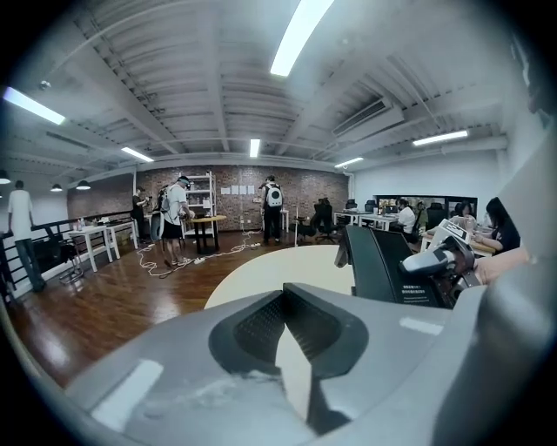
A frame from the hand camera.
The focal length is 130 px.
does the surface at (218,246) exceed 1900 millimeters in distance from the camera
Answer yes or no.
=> Yes
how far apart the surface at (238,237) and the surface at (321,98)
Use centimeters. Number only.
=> 375.9
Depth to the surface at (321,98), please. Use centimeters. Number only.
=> 165.2
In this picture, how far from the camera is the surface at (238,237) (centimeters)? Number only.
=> 369.7
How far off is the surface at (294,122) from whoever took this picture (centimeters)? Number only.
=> 264.0
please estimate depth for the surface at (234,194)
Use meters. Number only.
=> 4.229
